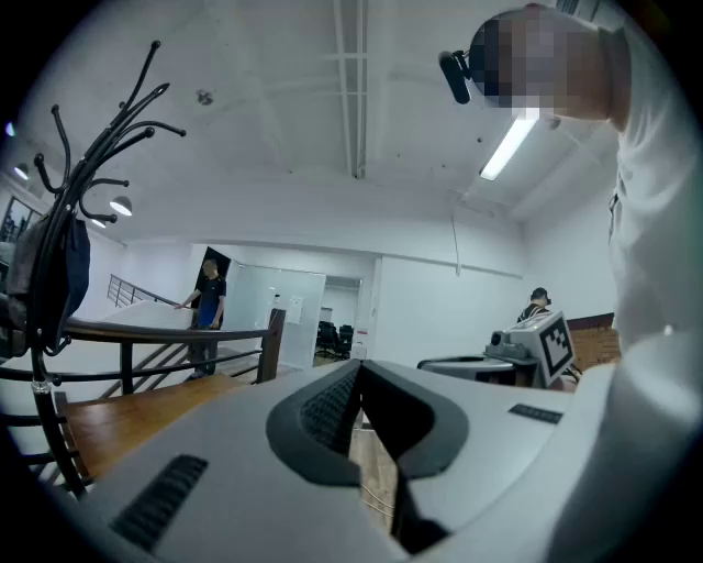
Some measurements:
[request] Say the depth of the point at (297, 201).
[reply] 237 cm
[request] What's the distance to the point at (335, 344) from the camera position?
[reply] 500 cm
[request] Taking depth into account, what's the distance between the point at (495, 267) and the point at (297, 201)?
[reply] 317 cm
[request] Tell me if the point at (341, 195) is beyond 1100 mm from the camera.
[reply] yes
